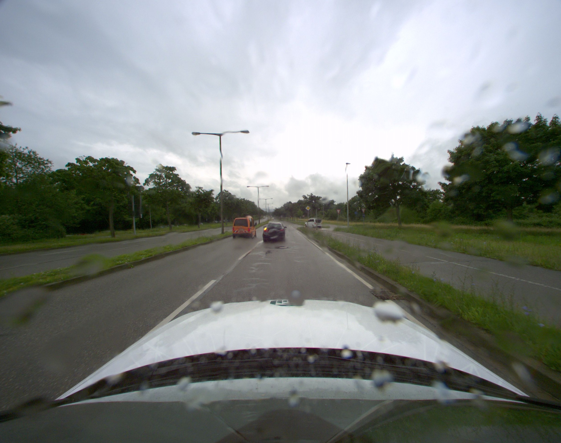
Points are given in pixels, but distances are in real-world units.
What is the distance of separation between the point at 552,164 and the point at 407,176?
42.7 feet

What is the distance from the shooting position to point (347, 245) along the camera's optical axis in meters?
9.30

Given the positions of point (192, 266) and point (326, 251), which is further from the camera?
point (326, 251)

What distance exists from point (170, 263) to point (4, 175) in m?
17.1

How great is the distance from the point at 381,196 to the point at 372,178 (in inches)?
122

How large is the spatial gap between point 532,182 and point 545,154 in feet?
8.22

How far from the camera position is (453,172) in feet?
83.7

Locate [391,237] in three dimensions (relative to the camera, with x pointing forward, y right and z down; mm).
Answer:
(13663, 6954, 1122)

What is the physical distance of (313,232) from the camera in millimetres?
18822

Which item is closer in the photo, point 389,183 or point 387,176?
point 387,176

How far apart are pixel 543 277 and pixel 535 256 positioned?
2087mm

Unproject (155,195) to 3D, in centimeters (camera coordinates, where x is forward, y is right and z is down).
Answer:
(3118, -1912, -370)

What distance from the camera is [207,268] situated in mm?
6734

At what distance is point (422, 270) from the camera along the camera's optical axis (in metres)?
4.81

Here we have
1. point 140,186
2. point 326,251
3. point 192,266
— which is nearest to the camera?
point 192,266

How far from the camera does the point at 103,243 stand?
20.0 meters

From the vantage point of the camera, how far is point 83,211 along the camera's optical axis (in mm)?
38195

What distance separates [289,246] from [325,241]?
7.35 feet

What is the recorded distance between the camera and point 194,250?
11004 mm

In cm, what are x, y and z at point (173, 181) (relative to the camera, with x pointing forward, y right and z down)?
(3398, -1788, -616)

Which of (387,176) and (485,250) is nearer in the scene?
(485,250)

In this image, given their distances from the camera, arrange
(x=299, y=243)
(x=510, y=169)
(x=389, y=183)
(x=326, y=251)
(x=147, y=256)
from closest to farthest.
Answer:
(x=147, y=256)
(x=326, y=251)
(x=299, y=243)
(x=510, y=169)
(x=389, y=183)

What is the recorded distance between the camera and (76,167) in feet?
69.6
